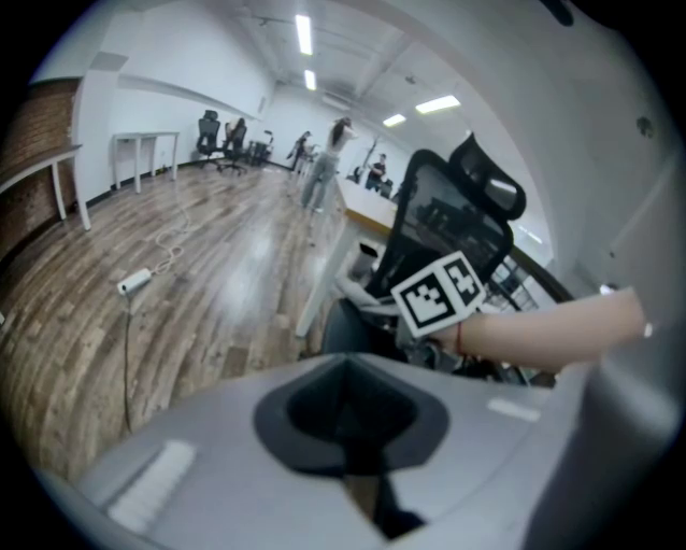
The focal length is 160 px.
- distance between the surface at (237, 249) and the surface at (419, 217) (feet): 4.4
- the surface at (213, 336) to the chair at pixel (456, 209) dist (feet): 3.7
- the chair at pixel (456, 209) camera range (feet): 1.3
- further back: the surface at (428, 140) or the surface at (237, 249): surface at (428, 140)
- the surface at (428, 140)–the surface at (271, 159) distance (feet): 16.7
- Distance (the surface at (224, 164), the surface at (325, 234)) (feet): 10.4
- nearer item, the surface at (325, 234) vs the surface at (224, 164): surface at (325, 234)
